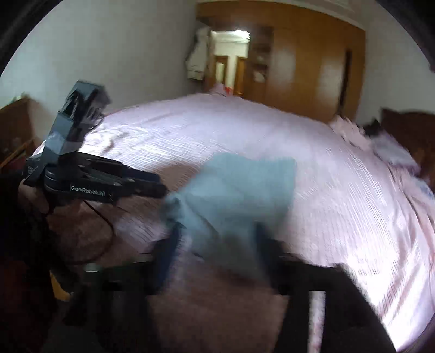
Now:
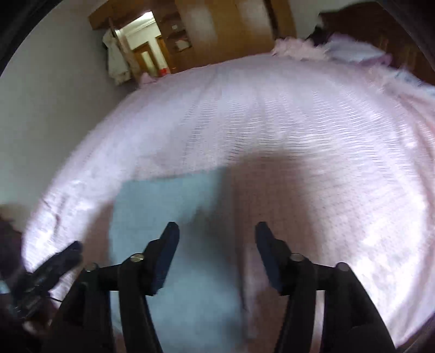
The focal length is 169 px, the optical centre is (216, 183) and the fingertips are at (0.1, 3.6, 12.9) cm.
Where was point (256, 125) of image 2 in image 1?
[308, 173]
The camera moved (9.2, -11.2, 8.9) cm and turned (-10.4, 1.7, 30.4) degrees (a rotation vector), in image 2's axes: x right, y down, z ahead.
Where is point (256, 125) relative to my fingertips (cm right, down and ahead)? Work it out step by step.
Same point in image 1: (308, 173)
Lens distortion: too large to triangulate
Estimated depth ≈ 31.4 cm
Right of the camera ≈ 7.9 cm
Down from the camera ≈ -11.6 cm
From the fingertips = (right, down, depth) − fingertips = (7.9, -11.6, 31.4) − (0.1, 3.6, 12.9) = (7.8, -15.2, 18.5) cm
Between the fingers? no
